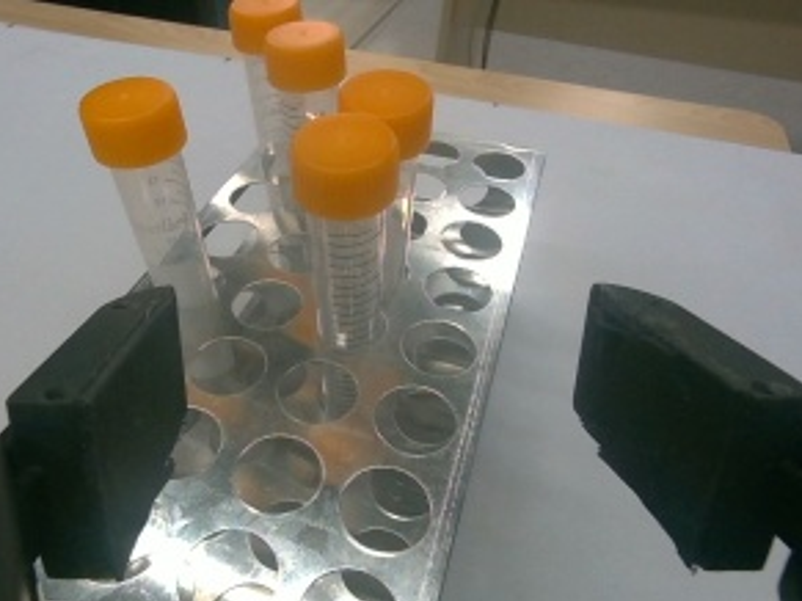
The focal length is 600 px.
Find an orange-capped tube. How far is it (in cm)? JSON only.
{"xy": [345, 150], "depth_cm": 11.0}
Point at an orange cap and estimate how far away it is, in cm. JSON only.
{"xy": [130, 111], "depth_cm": 12.1}
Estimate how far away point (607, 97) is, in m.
0.453
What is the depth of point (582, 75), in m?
2.025
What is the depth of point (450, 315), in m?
0.159
